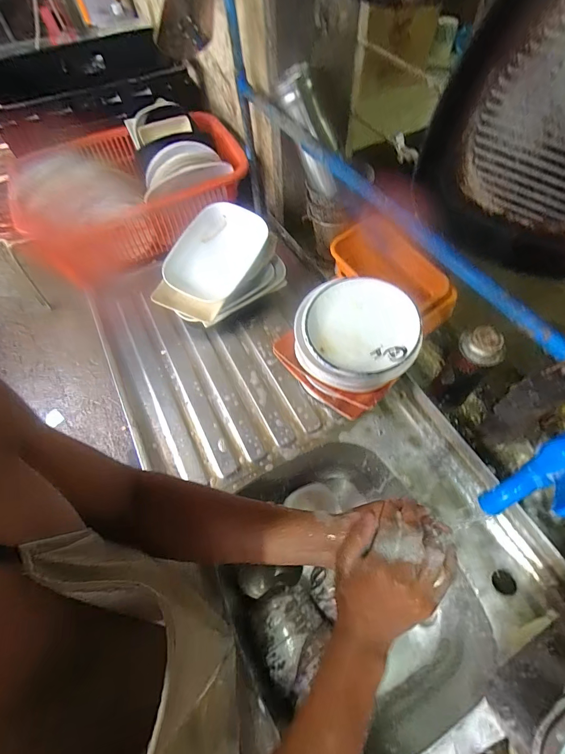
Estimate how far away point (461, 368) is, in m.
0.568
